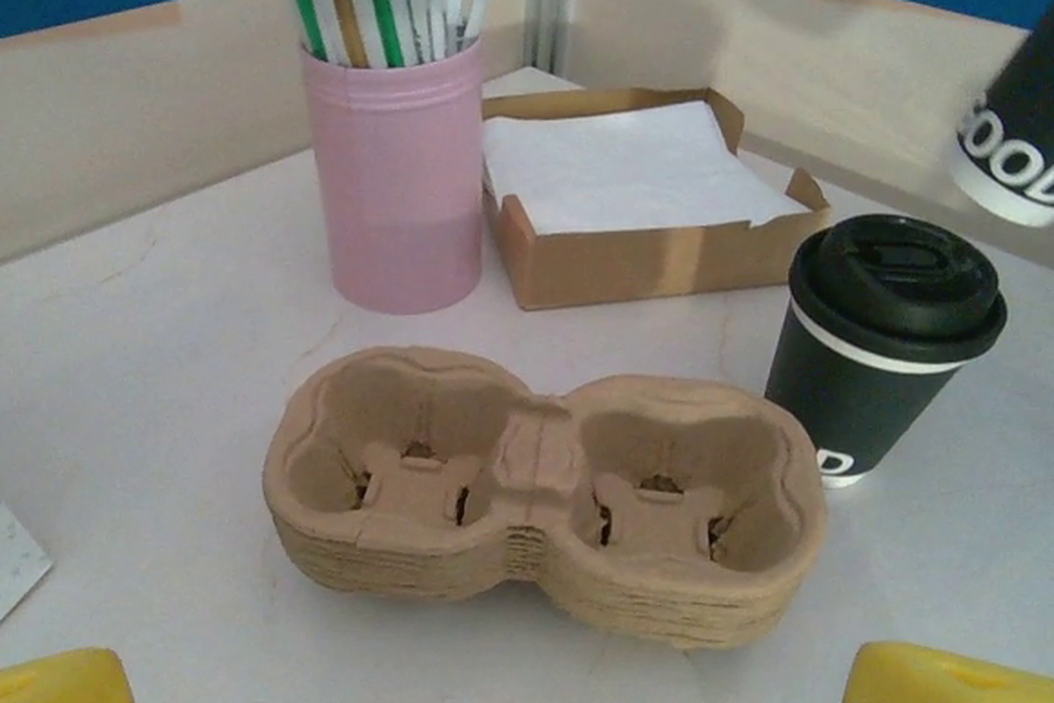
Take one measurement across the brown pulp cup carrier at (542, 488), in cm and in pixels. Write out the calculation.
Real size ≈ 21.2 cm
Edges: (272, 443), (823, 535)
Size in pixels = √((823 - 272)² + (535 - 443)²) = 559 px
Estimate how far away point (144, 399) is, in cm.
41.7
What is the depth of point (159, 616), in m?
0.321
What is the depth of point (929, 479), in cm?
37.9
